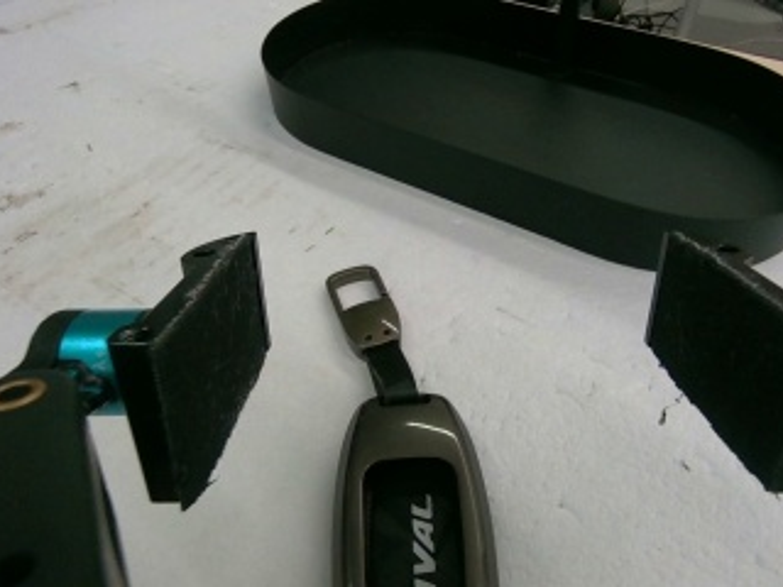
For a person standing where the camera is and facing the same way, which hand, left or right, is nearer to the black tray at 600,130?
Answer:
Right
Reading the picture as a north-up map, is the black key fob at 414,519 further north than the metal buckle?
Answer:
No
